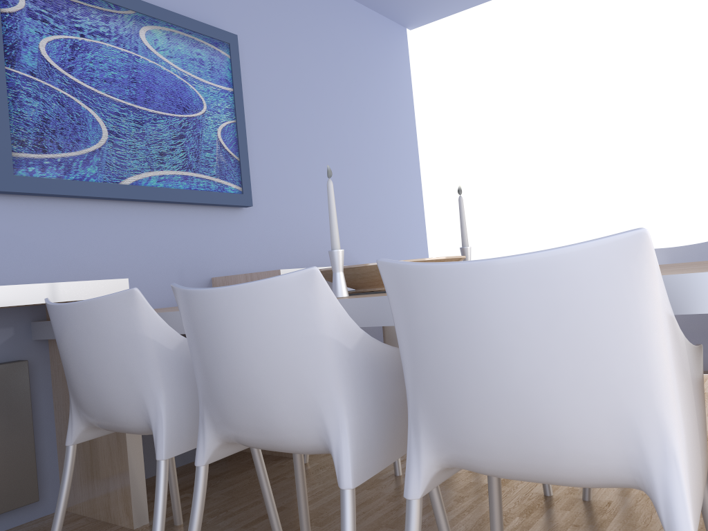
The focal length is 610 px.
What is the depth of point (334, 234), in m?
1.574
